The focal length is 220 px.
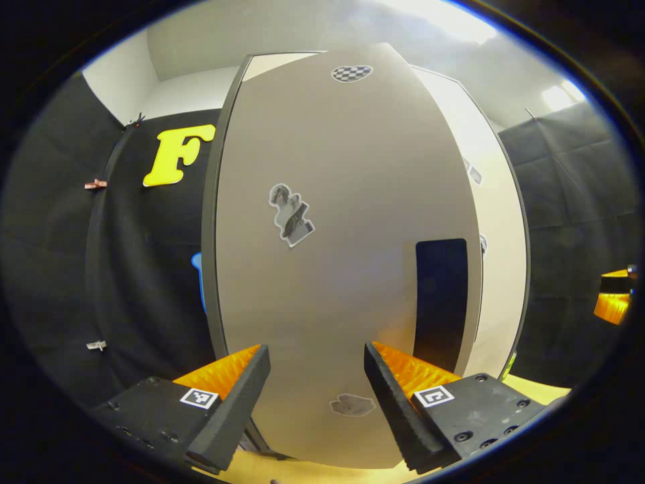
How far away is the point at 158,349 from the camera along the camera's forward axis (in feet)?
1.76

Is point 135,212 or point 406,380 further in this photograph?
point 135,212

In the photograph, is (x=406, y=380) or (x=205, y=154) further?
(x=205, y=154)

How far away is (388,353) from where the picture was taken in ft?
0.40

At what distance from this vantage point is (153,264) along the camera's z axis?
0.58 m

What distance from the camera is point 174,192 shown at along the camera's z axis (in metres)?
0.63

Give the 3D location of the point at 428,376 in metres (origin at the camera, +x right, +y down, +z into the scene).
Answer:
(0.058, 0.082, 0.084)

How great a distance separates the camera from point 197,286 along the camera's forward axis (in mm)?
627

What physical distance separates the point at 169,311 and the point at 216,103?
1027mm

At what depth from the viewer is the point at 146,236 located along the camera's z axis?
58.5cm

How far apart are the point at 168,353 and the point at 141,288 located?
29.9 centimetres

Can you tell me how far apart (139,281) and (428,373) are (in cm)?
86.1

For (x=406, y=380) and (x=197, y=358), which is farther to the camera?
(x=197, y=358)

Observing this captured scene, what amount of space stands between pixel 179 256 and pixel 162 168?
40.8 centimetres

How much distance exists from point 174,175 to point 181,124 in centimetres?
30.6

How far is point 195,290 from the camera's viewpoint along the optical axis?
0.62m

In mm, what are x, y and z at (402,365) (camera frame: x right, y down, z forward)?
(48, 83, 102)

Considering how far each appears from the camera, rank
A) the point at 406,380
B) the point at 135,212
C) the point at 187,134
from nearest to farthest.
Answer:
the point at 406,380, the point at 135,212, the point at 187,134

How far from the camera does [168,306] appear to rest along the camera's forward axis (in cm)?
58.4

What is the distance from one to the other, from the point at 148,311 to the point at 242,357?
29.60 inches

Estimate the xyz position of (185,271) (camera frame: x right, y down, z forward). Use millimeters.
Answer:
(-467, 115, 621)

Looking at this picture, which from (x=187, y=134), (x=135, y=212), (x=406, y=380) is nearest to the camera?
(x=406, y=380)

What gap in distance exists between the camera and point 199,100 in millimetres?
692
